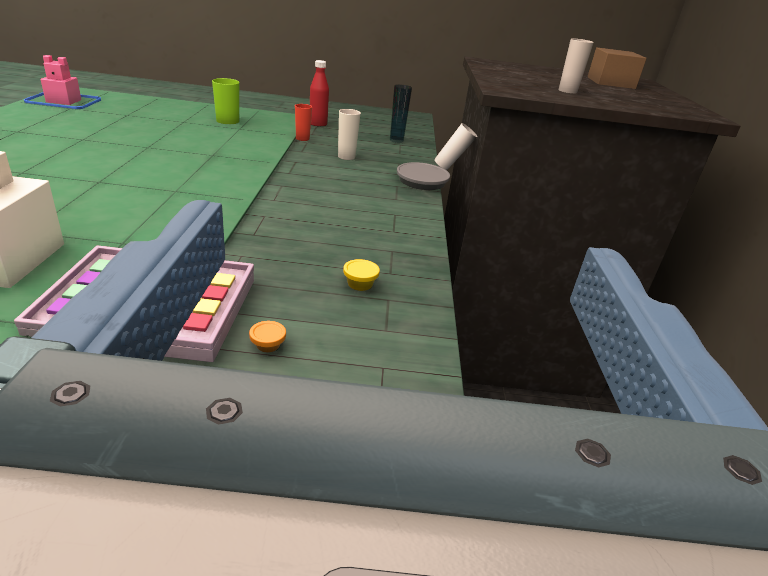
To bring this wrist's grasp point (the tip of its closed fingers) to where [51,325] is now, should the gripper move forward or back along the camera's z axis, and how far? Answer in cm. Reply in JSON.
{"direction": "back", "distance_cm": 6.3}

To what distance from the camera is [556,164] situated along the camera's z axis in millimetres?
1427

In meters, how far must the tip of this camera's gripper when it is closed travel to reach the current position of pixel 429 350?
0.659

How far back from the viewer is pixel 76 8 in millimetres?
2212

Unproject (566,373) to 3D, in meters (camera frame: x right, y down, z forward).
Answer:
(0.633, 0.297, 1.816)

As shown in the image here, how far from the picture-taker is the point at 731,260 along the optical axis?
163.2 centimetres

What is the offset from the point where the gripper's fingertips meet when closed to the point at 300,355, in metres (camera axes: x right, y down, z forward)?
(-0.128, 0.110, 0.605)

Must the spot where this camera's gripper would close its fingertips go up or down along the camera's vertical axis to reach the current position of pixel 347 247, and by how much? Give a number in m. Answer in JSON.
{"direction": "up", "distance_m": 0.071}

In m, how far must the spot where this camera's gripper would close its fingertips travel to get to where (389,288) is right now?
0.786

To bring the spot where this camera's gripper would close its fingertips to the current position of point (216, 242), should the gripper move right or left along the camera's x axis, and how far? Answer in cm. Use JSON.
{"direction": "left", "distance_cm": 5.5}

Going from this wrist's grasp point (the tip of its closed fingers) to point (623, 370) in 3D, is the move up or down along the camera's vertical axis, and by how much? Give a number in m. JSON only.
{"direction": "down", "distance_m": 0.031}

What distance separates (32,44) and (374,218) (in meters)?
2.089

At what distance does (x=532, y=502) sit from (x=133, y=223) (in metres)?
1.104

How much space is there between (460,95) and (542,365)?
49.31 inches

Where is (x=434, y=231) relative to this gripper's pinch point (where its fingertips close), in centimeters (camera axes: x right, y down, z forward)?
(10.7, -11.5, 100.6)

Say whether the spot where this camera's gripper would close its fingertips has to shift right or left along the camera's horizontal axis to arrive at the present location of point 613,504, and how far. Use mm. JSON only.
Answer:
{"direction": "right", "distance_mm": 23}

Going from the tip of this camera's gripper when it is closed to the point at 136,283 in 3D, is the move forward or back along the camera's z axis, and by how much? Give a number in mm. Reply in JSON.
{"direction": "back", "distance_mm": 48}

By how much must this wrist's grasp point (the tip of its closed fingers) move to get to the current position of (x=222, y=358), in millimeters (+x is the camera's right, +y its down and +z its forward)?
(-236, 111, 582)

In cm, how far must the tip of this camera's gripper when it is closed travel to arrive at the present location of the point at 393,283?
80.2

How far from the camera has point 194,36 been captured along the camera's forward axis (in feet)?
7.372
